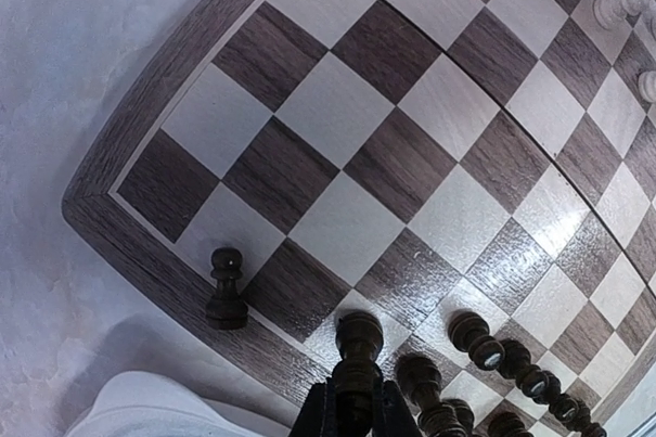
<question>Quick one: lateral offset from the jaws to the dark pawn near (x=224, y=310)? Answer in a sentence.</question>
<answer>Lining my fingers up with the dark pawn near (x=224, y=310) takes a sideways move of 4.3 centimetres left.</answer>
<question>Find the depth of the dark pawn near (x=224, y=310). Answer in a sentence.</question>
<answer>The camera depth at the dark pawn near (x=224, y=310) is 12.3 centimetres.</answer>
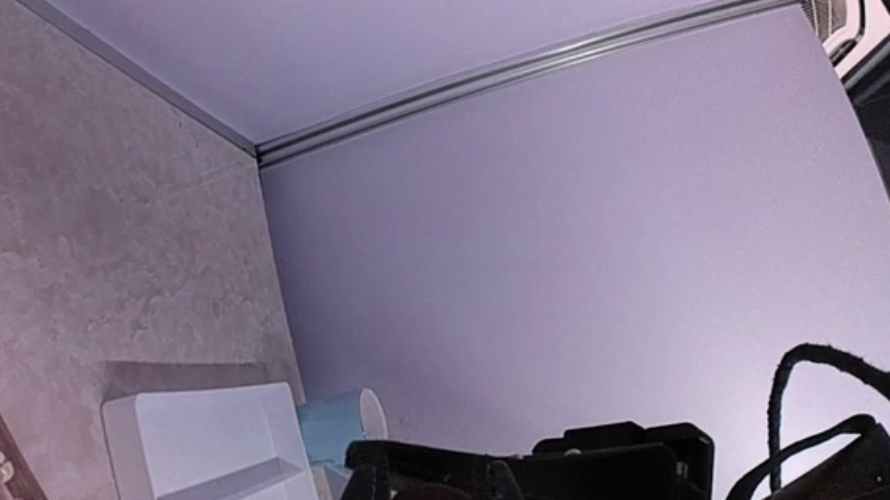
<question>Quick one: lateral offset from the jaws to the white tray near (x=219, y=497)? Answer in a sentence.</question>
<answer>Lining my fingers up with the white tray takes a sideways move of 18.4 centimetres left.</answer>
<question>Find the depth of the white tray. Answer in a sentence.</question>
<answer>The camera depth at the white tray is 43.8 centimetres.</answer>
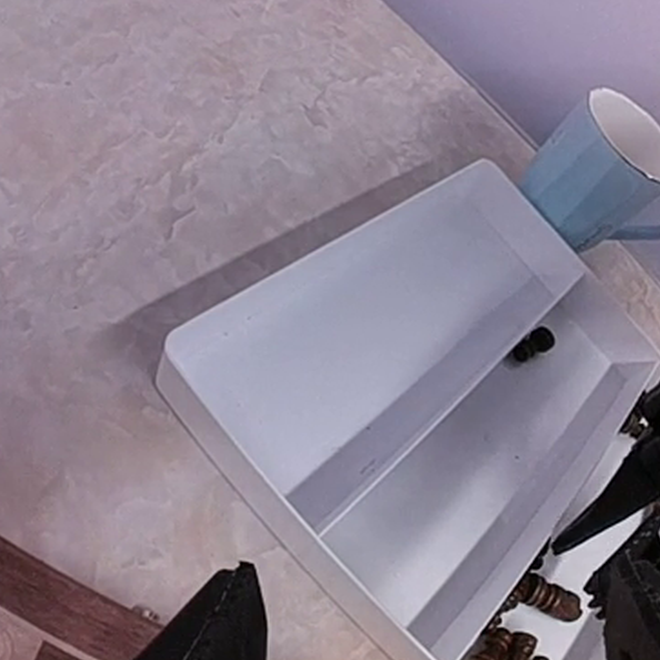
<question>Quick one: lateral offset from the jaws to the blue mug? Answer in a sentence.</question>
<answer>Lining my fingers up with the blue mug takes a sideways move of 11.3 centimetres right.</answer>
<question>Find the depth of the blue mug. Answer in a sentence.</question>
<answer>The camera depth at the blue mug is 38.1 centimetres.</answer>
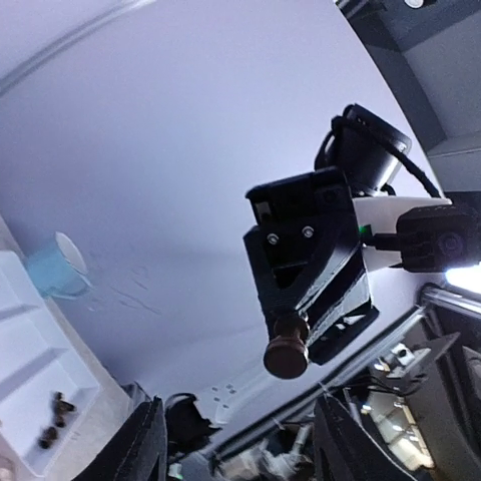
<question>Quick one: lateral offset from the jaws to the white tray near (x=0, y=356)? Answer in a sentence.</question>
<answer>Lining my fingers up with the white tray takes a sideways move of 29.8 centimetres left.</answer>
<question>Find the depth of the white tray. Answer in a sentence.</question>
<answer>The camera depth at the white tray is 36.6 centimetres.</answer>
